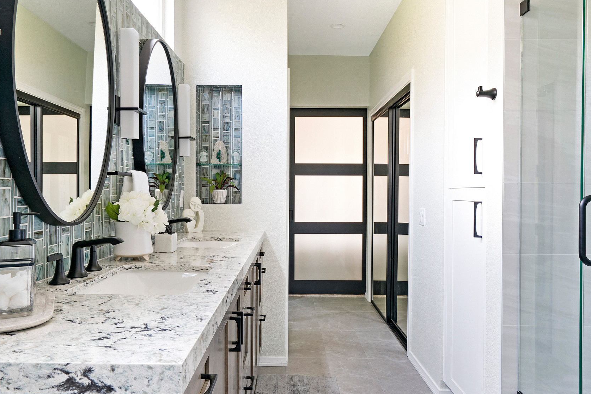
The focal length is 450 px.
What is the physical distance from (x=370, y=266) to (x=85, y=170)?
3.93m

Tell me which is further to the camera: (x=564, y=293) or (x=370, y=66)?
(x=370, y=66)

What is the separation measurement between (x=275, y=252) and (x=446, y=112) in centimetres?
146

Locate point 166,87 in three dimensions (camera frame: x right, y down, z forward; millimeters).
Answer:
(-751, -638, 2620)

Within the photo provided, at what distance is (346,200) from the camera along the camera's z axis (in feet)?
17.1

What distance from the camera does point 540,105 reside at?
69.4 inches

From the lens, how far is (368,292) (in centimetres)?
511

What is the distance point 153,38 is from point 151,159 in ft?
2.25

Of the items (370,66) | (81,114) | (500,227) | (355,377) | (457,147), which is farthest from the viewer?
(370,66)

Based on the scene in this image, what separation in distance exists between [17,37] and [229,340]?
1022 mm

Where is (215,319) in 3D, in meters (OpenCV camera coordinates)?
(-0.18, 0.28, 1.01)

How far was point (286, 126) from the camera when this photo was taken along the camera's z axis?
3.22 meters

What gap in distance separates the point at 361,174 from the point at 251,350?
332 centimetres

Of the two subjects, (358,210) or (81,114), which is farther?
(358,210)

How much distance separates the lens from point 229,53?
3172 millimetres

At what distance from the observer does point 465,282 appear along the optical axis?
2.33 metres

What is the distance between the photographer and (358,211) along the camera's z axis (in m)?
5.22

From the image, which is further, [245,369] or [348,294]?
[348,294]

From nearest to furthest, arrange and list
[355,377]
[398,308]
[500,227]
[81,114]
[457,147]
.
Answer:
[81,114] < [500,227] < [457,147] < [355,377] < [398,308]

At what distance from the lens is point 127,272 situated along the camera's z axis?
158cm

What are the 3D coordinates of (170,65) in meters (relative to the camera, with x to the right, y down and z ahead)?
(-0.76, -0.80, 2.71)

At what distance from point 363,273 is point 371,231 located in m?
0.54

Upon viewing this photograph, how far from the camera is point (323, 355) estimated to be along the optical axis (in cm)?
342
